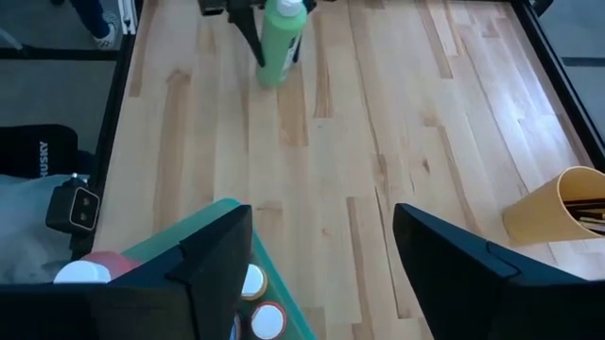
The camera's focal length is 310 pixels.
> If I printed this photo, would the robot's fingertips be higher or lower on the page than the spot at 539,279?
higher
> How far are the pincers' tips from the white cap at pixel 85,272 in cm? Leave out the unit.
19.3
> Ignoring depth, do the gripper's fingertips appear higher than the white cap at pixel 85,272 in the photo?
yes
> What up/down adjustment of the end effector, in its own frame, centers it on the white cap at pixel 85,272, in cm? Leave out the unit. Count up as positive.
-8.5
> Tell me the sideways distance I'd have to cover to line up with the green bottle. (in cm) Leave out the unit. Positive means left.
2.9
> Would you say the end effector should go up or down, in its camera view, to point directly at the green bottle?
up
